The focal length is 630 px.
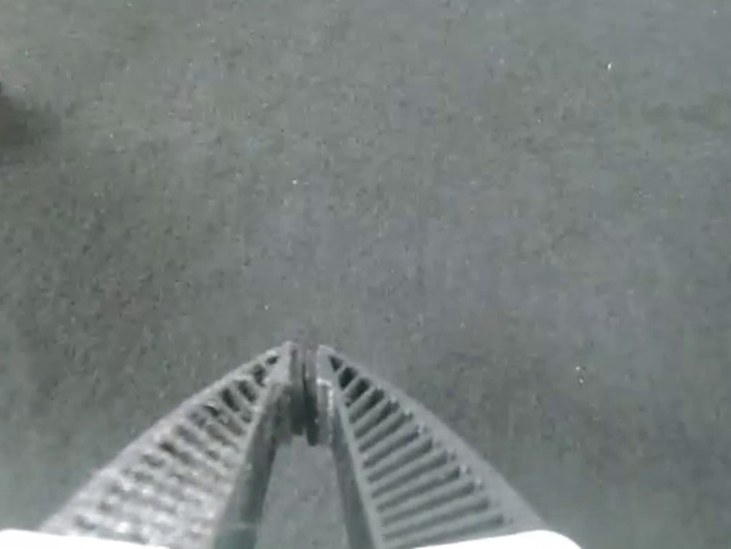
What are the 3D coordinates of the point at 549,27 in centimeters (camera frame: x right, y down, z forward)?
(6.2, -8.3, 21.4)

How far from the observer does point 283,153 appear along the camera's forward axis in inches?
7.95

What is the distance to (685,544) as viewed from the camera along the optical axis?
155mm

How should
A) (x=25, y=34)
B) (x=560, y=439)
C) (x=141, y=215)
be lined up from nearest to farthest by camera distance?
(x=560, y=439) < (x=141, y=215) < (x=25, y=34)

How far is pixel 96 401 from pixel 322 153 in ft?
0.327

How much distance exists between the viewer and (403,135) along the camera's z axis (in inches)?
7.93

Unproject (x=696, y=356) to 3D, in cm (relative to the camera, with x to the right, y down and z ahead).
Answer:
(8.7, 2.1, 17.2)

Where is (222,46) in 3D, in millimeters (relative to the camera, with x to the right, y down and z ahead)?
(-51, -80, 220)

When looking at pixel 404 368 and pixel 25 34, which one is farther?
pixel 25 34

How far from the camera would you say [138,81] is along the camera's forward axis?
0.216 metres

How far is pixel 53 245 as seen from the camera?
0.194 m

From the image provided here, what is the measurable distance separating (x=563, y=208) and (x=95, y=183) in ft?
0.479

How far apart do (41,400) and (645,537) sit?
0.162 metres

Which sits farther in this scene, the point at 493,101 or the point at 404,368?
the point at 493,101

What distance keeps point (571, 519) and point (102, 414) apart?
0.126 metres

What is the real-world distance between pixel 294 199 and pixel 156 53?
80 mm

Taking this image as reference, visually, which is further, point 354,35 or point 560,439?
point 354,35

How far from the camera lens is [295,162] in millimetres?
200

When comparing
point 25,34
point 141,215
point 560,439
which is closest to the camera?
point 560,439

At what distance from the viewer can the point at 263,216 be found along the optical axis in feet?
0.634

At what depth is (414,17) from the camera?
0.220 m

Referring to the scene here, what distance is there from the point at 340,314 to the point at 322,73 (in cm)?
8.7

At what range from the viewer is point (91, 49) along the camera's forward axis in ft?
0.732
